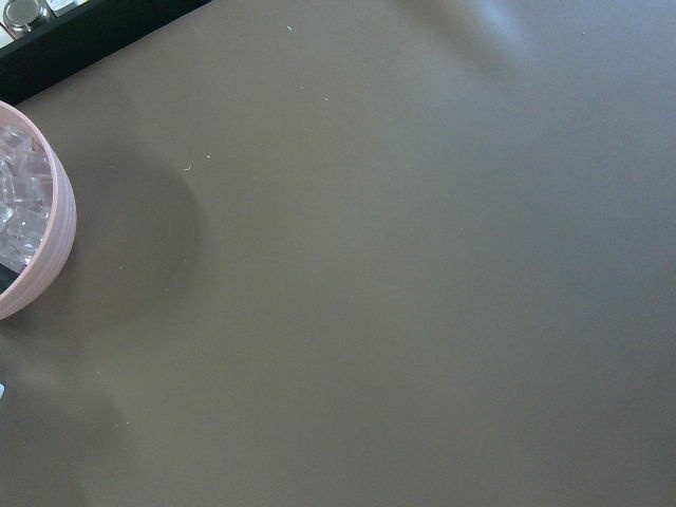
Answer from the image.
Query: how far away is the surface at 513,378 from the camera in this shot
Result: approx. 17 in
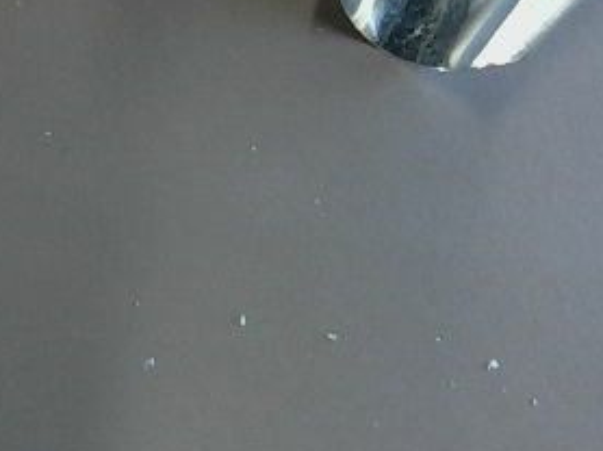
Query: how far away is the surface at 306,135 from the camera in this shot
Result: approx. 13 in
